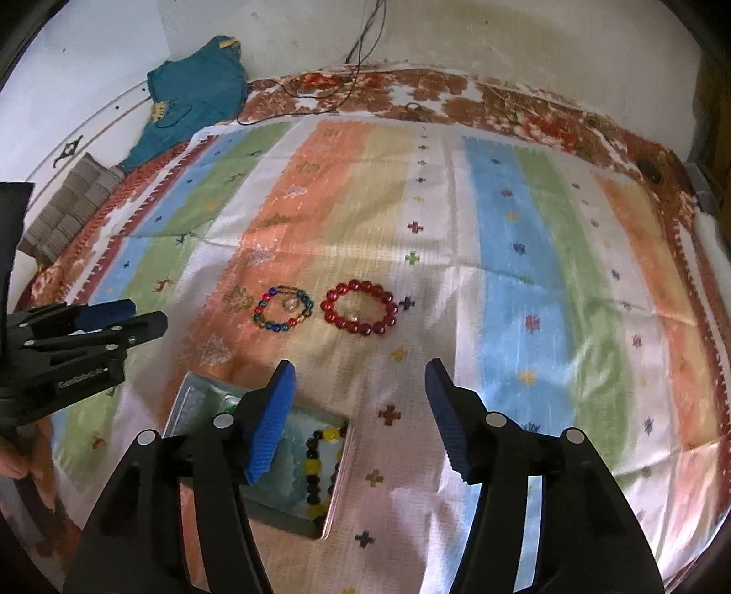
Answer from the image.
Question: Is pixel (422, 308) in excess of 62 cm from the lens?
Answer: No.

